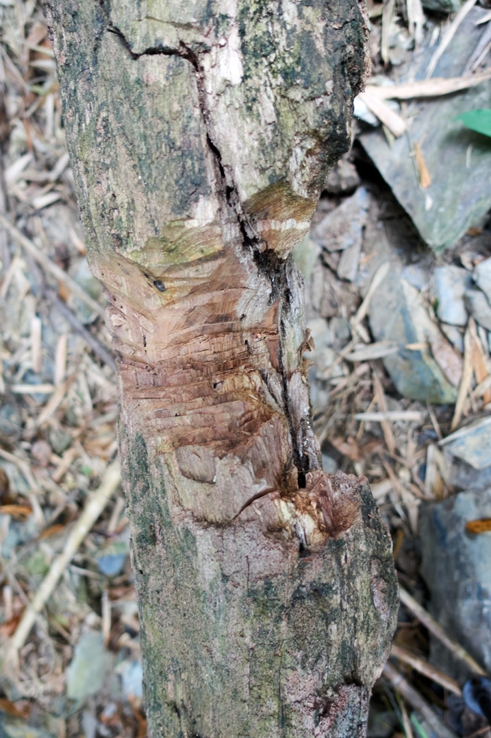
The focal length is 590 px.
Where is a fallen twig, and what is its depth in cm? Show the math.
Location: (65, 557)
Edge pixels: (6, 659), (118, 463)
Size in pixels = sqrt((118 - 6)**2 + (659 - 463)**2) = 226 px
Real size ~ 15.8 cm
Depth = focal length * real size / size in pixels = 590 * 15.8 / 226 = 41.2 cm
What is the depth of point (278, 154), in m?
0.207
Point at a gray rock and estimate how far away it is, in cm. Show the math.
Location: (405, 330)
Edge pixels: (385, 279), (435, 403)
Size in pixels = sqrt((435 - 385)**2 + (403 - 279)**2) = 134 px
Real size ~ 8.6 cm
Depth = focal length * real size / size in pixels = 590 * 8.6 / 134 = 37.9 cm
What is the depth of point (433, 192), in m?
0.356
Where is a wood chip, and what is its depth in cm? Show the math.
Location: (383, 112)
Edge pixels: (363, 92), (403, 132)
Size in pixels = sqrt((403 - 363)**2 + (132 - 92)**2) = 57 px
Real size ~ 3.4 cm
Depth = focal length * real size / size in pixels = 590 * 3.4 / 57 = 35.2 cm
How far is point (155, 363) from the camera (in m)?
0.242
